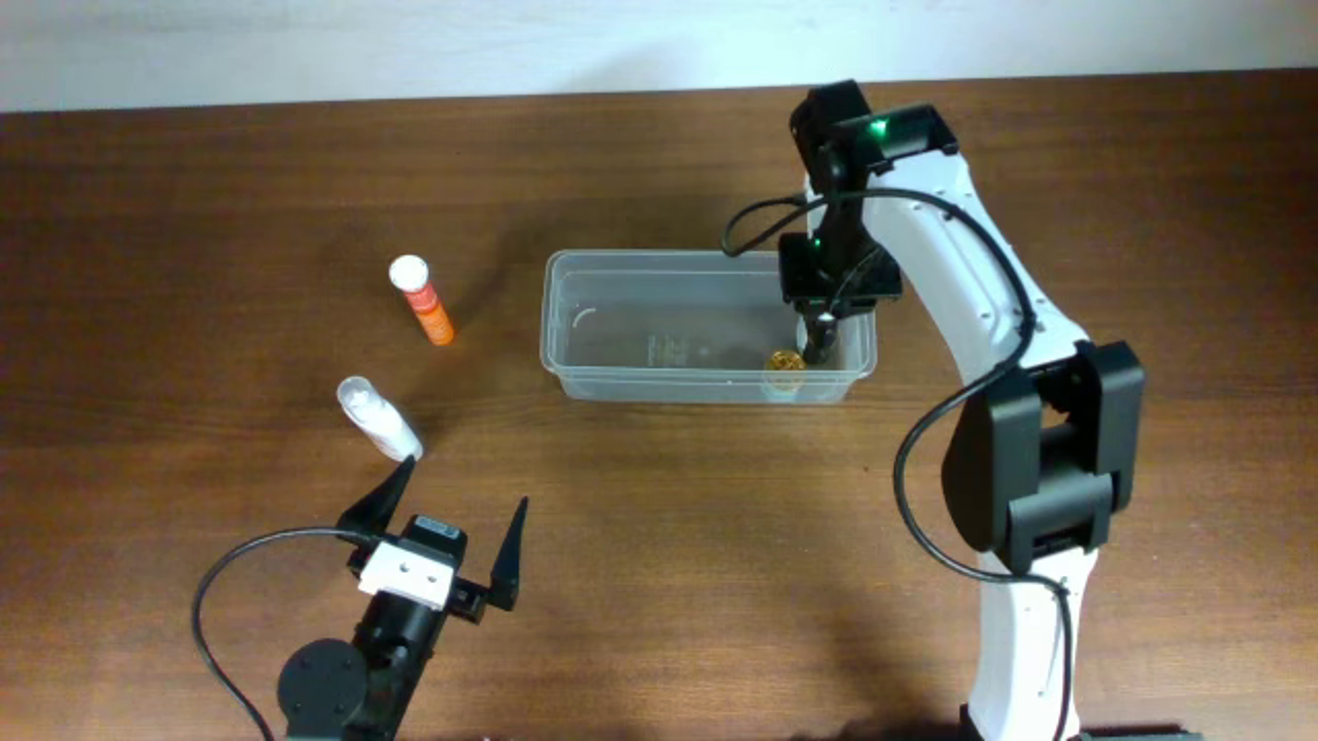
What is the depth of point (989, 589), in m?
0.619
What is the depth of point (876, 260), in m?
0.761
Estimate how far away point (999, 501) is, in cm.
53.4
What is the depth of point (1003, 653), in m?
0.628
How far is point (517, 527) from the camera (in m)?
0.729
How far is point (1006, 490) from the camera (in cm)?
53.2
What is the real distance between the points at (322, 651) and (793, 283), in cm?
46.3
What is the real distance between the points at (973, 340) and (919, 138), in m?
0.160
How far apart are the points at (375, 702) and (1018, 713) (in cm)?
43.3
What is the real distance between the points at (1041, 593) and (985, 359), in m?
0.164
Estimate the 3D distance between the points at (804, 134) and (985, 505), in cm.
34.5
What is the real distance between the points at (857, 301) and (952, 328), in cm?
24.0
